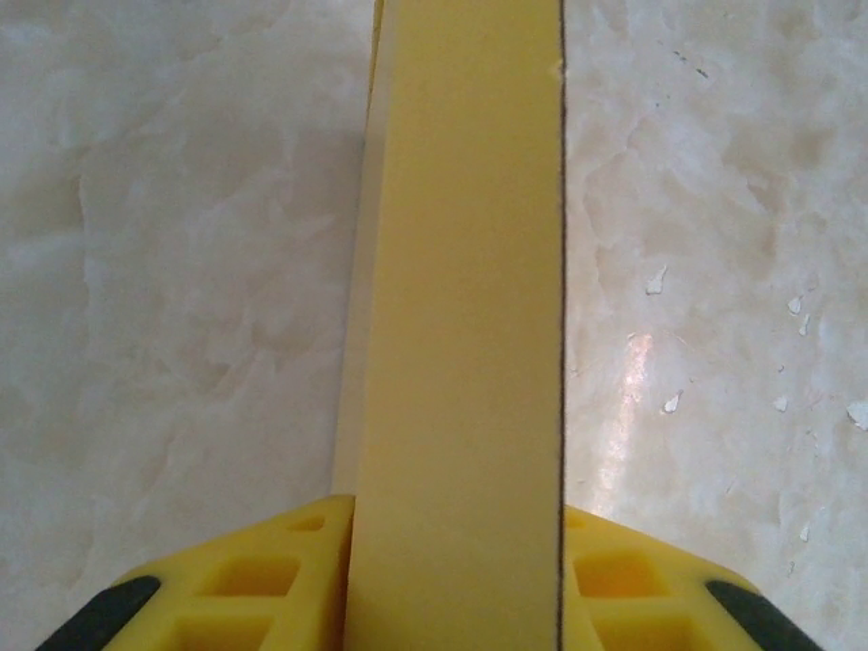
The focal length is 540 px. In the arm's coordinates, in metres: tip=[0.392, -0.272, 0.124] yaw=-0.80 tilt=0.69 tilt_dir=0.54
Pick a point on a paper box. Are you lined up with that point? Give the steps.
Paper box: at (461, 271)
Spot straight below the gripper: (429, 524)
Error right in the picture ≈ -0.003 m
Error up in the picture ≈ 0.035 m
Picture right, in the arm's axes = (cos(yaw), sin(yaw)) = (cos(-0.80), sin(-0.80)) = (0.697, -0.717)
Picture up, in the arm's axes = (-sin(yaw), cos(yaw)) = (0.717, 0.697)
Move = error right × picture right + error up × picture up = -0.003 × (0.697, -0.717) + 0.035 × (0.717, 0.697) = (0.023, 0.027) m
Target = tip + move = (0.392, -0.272) + (0.023, 0.027) = (0.415, -0.245) m
Length of the move = √(0.023² + 0.027²) = 0.035 m
Lined up (within 0.02 m)? 0.035 ≥ 0.02, so no
